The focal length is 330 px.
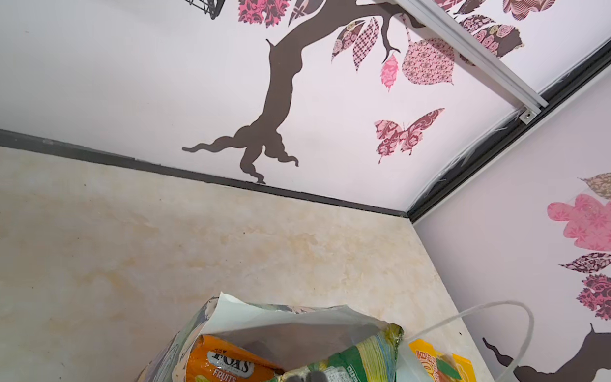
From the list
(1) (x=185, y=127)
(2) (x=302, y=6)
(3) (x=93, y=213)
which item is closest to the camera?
(3) (x=93, y=213)

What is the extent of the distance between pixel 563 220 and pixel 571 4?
422mm

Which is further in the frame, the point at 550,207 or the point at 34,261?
the point at 550,207

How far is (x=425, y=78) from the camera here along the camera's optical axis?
2.248 ft

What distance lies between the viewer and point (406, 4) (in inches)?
19.59

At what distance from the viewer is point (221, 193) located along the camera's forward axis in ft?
2.04

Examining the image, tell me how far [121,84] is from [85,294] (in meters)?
0.28

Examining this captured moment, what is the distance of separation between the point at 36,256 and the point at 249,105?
1.222 ft

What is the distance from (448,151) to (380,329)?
74.9 cm

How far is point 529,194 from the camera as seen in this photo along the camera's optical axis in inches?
32.43

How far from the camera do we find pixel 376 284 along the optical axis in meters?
0.72

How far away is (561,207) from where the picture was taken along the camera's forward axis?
77.3cm

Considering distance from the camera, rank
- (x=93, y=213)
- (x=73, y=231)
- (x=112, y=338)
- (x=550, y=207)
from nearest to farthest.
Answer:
(x=112, y=338), (x=73, y=231), (x=93, y=213), (x=550, y=207)

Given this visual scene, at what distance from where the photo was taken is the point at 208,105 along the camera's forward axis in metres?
0.56

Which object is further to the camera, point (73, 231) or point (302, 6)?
point (302, 6)

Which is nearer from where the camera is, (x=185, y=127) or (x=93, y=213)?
(x=93, y=213)

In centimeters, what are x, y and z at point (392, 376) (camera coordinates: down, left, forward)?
(13.4, -6.8, 24.9)

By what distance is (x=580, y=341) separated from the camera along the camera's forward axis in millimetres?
710

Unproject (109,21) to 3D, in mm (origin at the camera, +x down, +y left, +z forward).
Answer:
(-202, 250, 429)

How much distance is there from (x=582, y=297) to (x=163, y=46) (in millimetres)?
937

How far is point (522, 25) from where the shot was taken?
644 mm

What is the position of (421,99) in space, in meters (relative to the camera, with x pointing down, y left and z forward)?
(-0.185, -0.251, 0.727)

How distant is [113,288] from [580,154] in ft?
3.14
